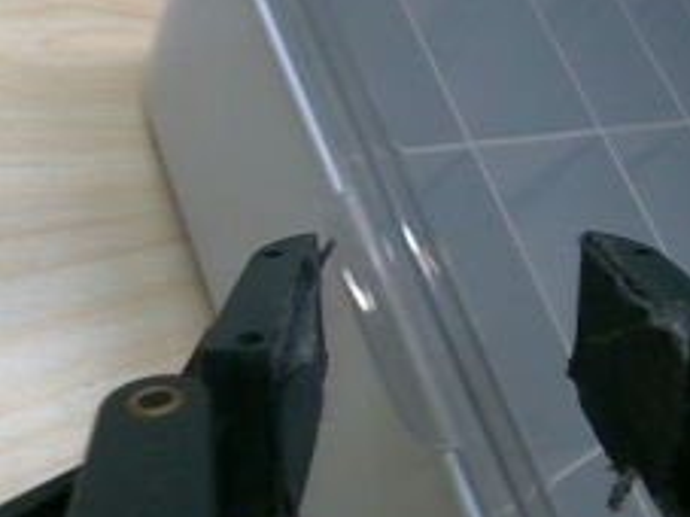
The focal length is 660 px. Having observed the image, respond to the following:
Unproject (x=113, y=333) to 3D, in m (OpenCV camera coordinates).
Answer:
(-0.055, 0.018, 0.164)

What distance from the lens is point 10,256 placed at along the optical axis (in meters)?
0.16

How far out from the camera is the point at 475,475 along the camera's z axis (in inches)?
4.15

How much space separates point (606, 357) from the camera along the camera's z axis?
8.8cm

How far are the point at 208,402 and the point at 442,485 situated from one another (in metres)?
0.06

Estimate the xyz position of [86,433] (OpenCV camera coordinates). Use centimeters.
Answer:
(-5.7, 3.9, 15.3)

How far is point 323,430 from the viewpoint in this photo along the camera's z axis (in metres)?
0.14

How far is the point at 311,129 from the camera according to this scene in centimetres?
11.7

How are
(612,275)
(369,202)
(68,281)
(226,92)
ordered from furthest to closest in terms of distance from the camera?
(68,281) → (226,92) → (369,202) → (612,275)

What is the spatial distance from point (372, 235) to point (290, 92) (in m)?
0.03

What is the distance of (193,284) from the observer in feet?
0.59

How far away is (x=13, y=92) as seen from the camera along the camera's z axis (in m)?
0.18

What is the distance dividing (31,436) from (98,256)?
0.04 meters

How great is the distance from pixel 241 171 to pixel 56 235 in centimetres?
5.5

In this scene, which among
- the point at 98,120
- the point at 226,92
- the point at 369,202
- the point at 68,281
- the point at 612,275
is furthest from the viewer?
the point at 98,120

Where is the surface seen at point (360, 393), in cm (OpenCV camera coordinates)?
(0.3, 2.5, 12.5)

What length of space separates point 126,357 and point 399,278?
0.08 metres

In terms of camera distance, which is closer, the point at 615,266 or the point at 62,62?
the point at 615,266

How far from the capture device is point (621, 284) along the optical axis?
8.3 cm

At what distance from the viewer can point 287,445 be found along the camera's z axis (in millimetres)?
75

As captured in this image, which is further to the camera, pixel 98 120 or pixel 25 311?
pixel 98 120

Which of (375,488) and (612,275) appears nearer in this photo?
(612,275)
